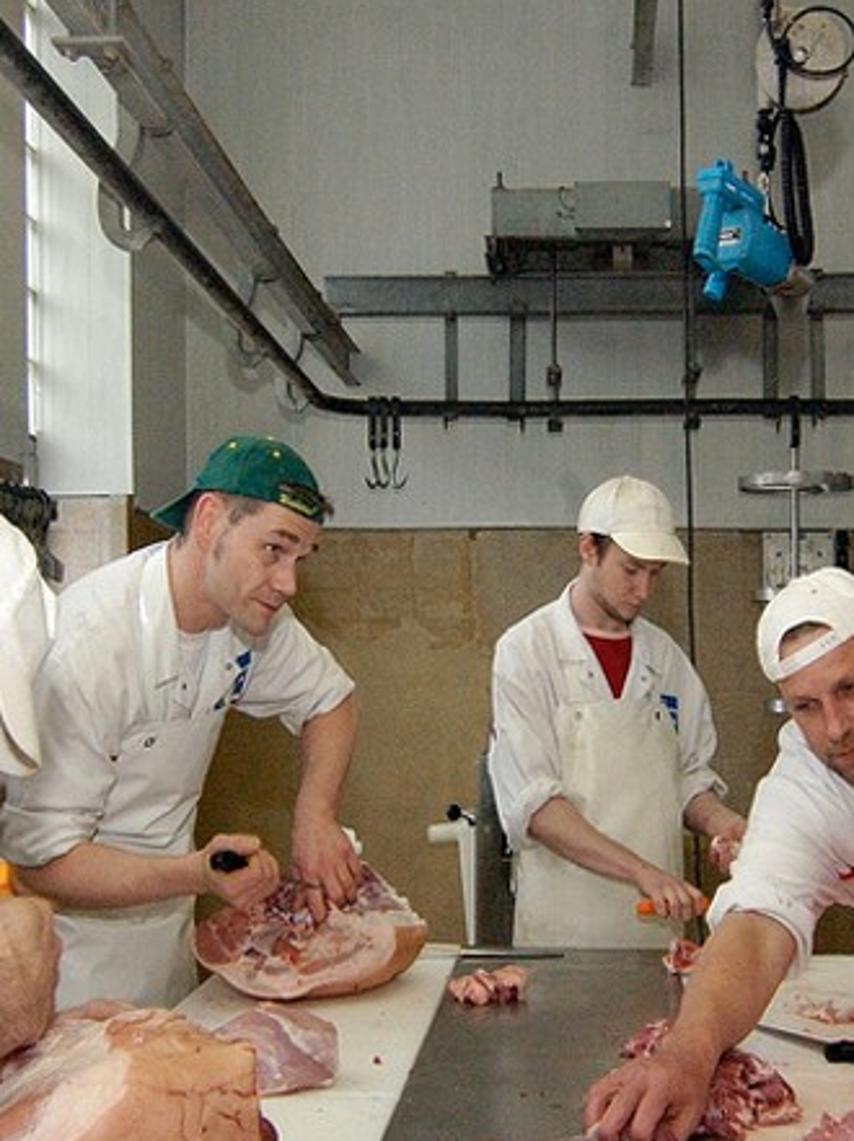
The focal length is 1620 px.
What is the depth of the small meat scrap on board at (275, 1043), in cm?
259.0
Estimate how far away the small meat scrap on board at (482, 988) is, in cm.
316.4
